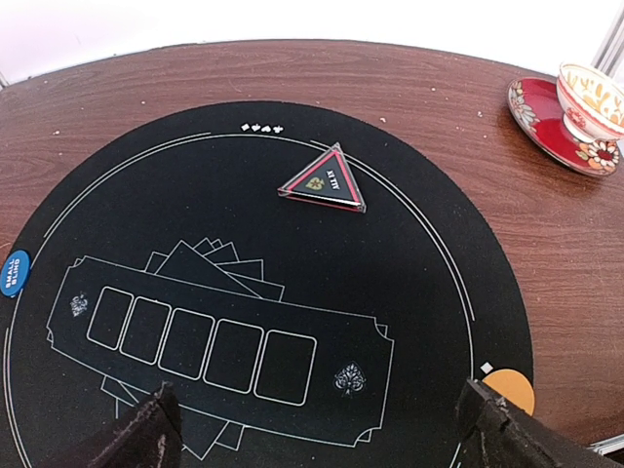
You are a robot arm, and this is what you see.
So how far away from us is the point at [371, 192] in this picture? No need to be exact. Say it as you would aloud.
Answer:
Twenty-six centimetres.
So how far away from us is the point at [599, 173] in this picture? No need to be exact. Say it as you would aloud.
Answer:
Twenty-five centimetres.
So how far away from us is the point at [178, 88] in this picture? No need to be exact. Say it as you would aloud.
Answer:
Thirty-five centimetres.
